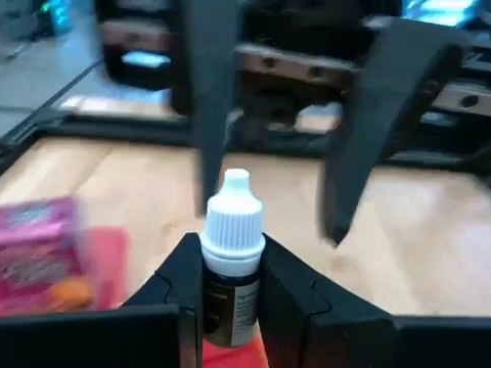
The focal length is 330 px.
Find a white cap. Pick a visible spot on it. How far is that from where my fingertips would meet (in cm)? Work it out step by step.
Where the fingertips would meet: pixel (227, 245), depth ~ 11.0 cm
White cap: pixel (231, 236), depth ~ 8.4 cm
Forward = object depth - fingertip depth = 8.4 - 11.0 = -2.6 cm
Right of the fingertips ~ -0.1 cm
Down from the fingertips ~ -0.7 cm
Total distance = sqrt(forward**2 + right**2 + down**2) = sqrt((-2.6)**2 + (-0.1)**2 + (-0.7)**2) = 2.7 cm
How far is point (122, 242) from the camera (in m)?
0.309
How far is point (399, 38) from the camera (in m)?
0.113
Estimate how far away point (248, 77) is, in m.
0.156
